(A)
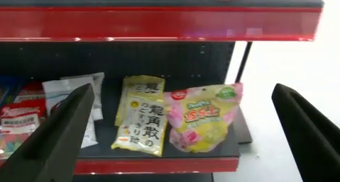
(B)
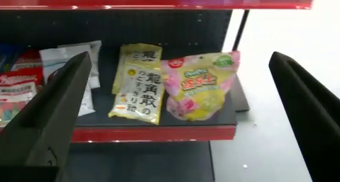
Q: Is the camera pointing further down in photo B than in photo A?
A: yes
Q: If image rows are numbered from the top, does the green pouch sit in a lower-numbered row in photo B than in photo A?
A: yes
